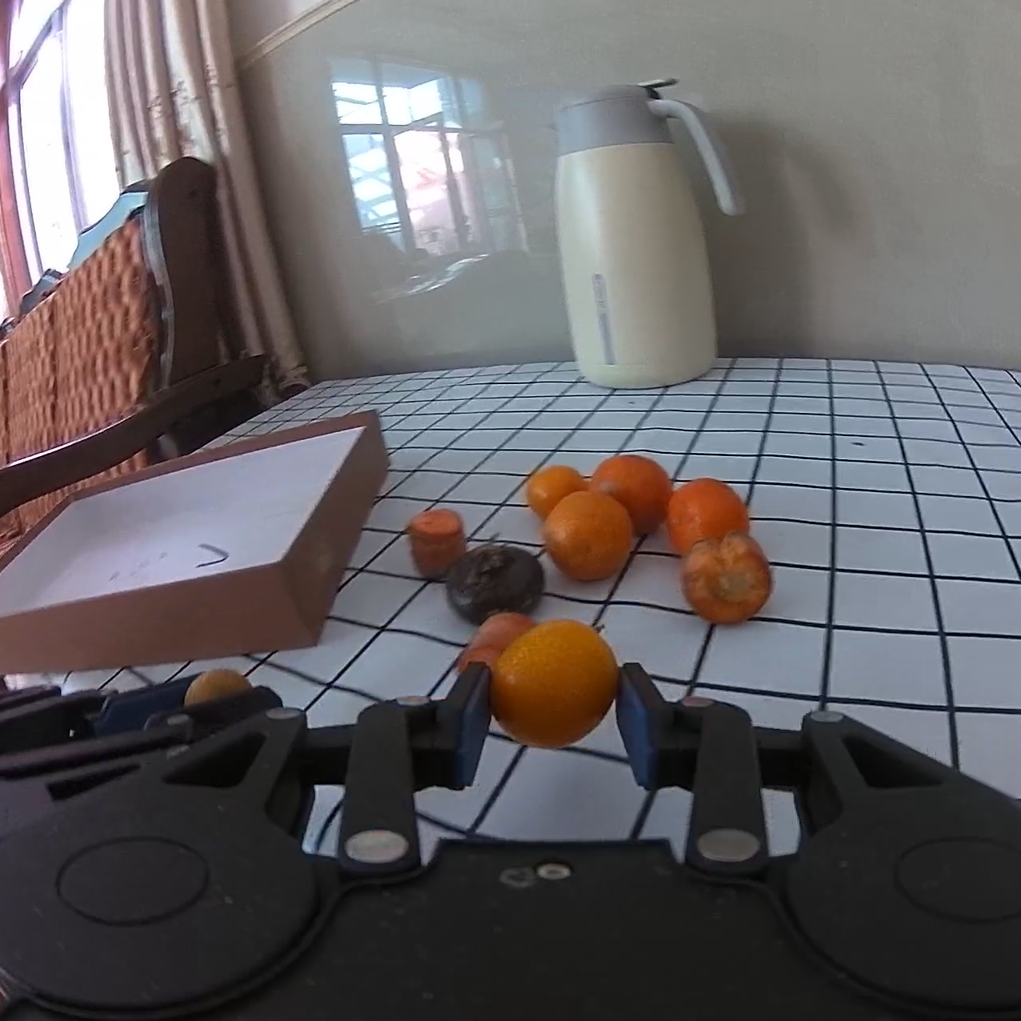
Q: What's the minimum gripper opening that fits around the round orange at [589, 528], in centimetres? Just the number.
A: 3.9
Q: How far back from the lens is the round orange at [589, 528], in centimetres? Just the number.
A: 25.5
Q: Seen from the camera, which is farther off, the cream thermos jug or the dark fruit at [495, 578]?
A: cream thermos jug
